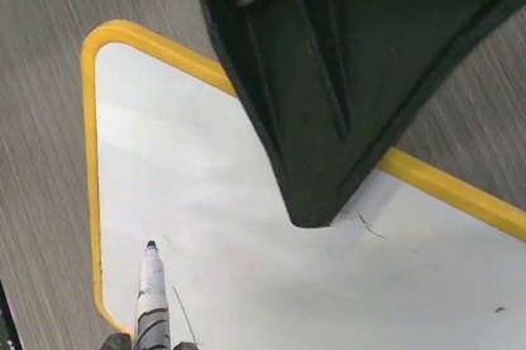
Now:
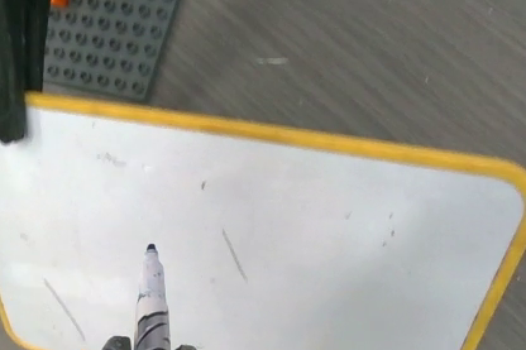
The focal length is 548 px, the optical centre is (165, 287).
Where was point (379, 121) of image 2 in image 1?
out of view
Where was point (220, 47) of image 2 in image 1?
[521, 93]
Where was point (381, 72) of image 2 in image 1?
out of view
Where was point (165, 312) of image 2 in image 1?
moved
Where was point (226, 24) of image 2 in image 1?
out of view
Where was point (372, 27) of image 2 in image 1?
out of view
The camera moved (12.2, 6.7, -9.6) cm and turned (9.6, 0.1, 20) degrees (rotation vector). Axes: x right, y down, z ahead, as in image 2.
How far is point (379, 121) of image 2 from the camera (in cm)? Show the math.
In image 1: out of view, so can't triangulate
Estimated depth ≈ 39.4 cm
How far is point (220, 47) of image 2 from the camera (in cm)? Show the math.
In image 1: (521, 93)
Lens distortion: small
Without the rotation = (521, 93) rotated by (-9.6, -0.1, -20) degrees = (431, 89)
Disparity in x = 431 − 220 = 211 px
Pixels from centre = 431 − 165 = 266 px
Depth = (focal length × move right − pixels from centre × move ahead) / disparity = (548 × 12.2 − 266 × (-9.6)) / 211 = (6685.6 − (-2553.6)) / 211 = 9239.2 / 211 = 43.8 cm
